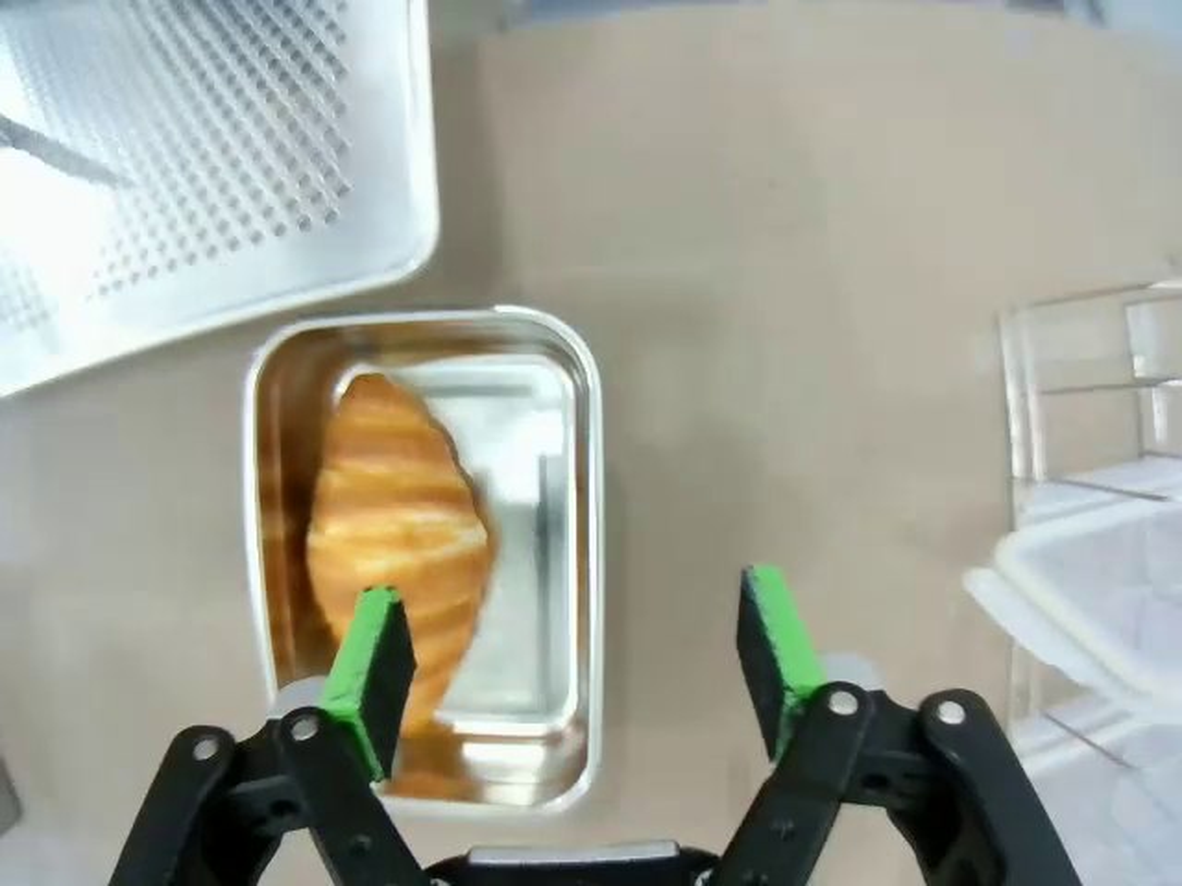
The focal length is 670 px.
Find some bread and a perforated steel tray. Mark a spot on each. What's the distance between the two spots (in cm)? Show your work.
Bread: at (396, 515), depth ≈ 22.9 cm
Perforated steel tray: at (218, 161), depth ≈ 24.4 cm
Difference across the image ≈ 18.0 cm
Depth difference = 24.4 - 22.9 = 1.5 cm
Total distance = sqrt(difference across the image^2 + depth difference^2) = sqrt(18.0^2 + 1.5^2) = 18.1 cm
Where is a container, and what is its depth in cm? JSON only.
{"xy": [506, 377], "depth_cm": 25.9}
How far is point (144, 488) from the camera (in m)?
0.277
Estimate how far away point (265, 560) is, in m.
0.231
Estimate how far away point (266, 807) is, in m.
0.085
